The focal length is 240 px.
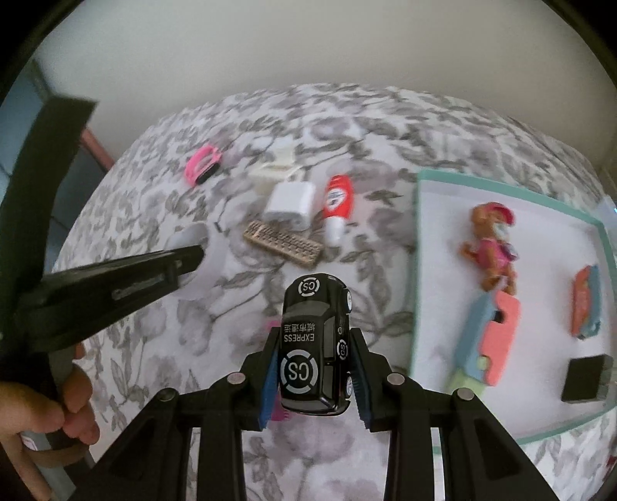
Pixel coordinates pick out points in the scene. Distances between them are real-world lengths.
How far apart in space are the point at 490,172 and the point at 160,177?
52.3 centimetres

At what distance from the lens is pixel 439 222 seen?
0.20 metres

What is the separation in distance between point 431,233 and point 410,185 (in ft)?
0.21

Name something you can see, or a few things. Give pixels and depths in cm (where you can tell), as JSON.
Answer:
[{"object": "black block", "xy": [586, 379]}, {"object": "teal-rimmed white tray", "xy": [422, 246]}, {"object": "black toy car", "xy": [314, 343], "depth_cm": 9.4}]

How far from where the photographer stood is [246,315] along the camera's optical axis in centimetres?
20.0

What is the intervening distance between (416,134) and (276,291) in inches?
10.12

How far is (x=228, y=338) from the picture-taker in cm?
19.4

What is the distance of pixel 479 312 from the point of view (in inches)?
5.64

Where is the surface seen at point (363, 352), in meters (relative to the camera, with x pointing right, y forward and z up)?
(0.020, 0.090, -0.032)

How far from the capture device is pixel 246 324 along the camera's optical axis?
19.7 centimetres

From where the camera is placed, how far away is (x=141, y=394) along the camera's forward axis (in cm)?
18.2

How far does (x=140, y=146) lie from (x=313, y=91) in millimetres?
533

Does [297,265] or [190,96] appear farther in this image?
[190,96]

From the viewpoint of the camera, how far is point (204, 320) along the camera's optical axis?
0.21 m

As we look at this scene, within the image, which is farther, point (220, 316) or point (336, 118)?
point (336, 118)

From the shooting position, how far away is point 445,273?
17.6 centimetres

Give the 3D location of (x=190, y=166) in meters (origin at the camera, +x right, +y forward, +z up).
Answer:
(-0.184, 0.297, 0.158)

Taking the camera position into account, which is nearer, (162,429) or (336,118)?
(162,429)
